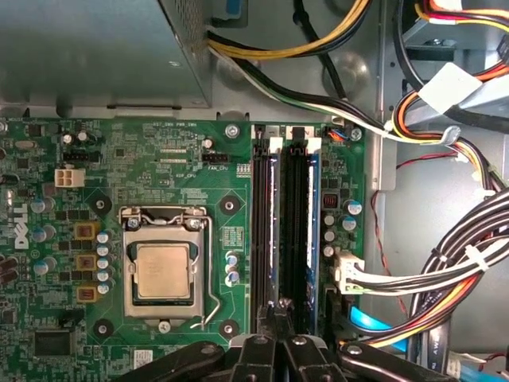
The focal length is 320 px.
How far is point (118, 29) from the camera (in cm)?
8.7
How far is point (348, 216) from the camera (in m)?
0.184
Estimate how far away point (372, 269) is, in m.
0.202
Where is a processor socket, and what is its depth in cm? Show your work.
Position in the image: (163, 270)
Edges: (161, 243), (162, 298)
Apparent size = sqrt((162 - 161)**2 + (298 - 243)**2) = 55 px
Actual size ~ 3.2 cm
Depth = focal length * actual size / apparent size = 320 * 3.2 / 55 = 18.6 cm
